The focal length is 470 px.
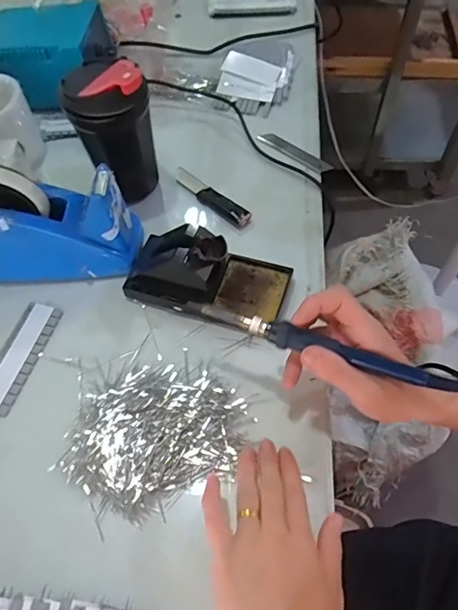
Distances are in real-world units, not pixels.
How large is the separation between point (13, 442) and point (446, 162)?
1.50 metres

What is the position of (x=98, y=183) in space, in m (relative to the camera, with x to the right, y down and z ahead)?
(-0.124, -0.116, 0.447)

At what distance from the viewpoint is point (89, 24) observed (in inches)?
23.54

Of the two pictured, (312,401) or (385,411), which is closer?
(385,411)

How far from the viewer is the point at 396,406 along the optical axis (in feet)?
1.17

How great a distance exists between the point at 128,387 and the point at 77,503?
0.10 meters

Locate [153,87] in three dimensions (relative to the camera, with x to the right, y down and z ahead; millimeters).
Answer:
(-104, -301, 651)

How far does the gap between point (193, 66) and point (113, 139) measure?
0.912ft

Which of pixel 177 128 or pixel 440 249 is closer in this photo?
pixel 177 128

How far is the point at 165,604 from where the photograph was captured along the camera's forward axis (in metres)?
0.35

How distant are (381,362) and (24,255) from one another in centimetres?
35.6

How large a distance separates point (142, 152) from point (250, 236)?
0.15m

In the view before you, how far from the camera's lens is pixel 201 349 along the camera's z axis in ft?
1.49

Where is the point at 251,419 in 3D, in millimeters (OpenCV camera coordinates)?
(20, 100, 413)

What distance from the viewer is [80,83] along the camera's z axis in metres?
0.45

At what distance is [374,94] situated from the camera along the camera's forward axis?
1.31 metres

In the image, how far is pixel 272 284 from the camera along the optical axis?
0.48 meters

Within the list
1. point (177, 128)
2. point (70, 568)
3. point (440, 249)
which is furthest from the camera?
point (440, 249)

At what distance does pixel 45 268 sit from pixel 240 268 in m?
0.20

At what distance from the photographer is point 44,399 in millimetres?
434

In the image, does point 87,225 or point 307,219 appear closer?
point 87,225

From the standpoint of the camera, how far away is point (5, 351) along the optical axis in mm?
460

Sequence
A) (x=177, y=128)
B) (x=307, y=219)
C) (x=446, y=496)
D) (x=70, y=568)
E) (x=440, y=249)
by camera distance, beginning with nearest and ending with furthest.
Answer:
(x=70, y=568)
(x=307, y=219)
(x=177, y=128)
(x=446, y=496)
(x=440, y=249)
